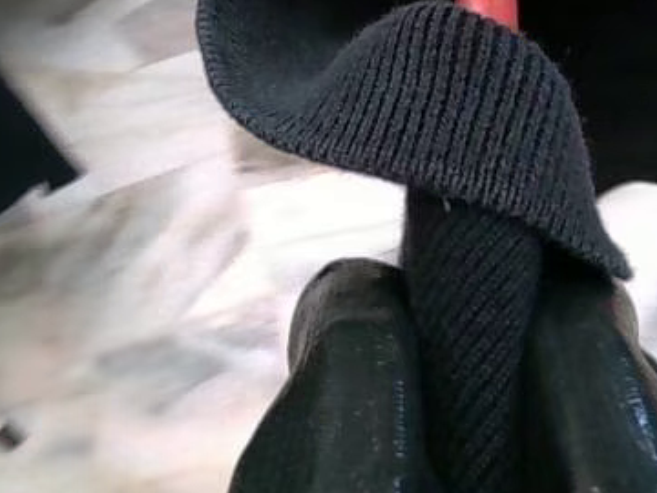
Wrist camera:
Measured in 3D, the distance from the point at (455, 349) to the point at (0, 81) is 0.981m.
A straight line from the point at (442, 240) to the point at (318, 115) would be 0.021m long.
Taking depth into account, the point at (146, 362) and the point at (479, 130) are 1.012m apart.
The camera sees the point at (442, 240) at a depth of 0.073m.
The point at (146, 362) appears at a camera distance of 1.034m.
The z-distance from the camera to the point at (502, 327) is 0.069m.
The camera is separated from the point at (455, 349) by 0.068m.
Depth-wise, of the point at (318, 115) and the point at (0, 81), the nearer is the point at (318, 115).
